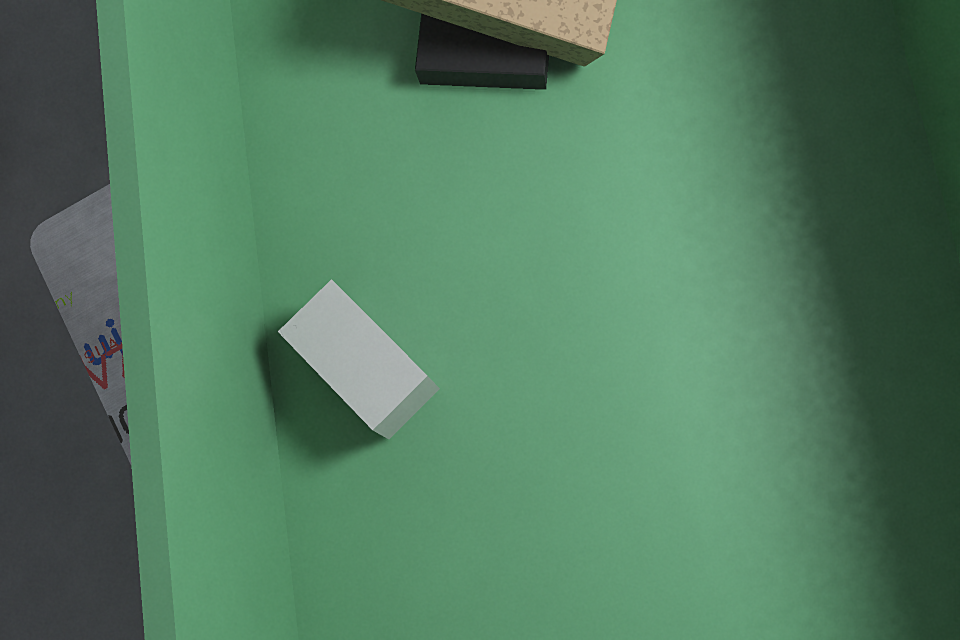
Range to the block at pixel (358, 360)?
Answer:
~55.8cm
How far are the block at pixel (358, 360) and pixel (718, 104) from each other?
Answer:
~24.7cm
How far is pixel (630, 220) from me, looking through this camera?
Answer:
~60.3cm
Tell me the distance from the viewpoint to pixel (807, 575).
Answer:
~55.3cm
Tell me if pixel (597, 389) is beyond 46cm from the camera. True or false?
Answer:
true
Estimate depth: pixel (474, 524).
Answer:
~57.7cm
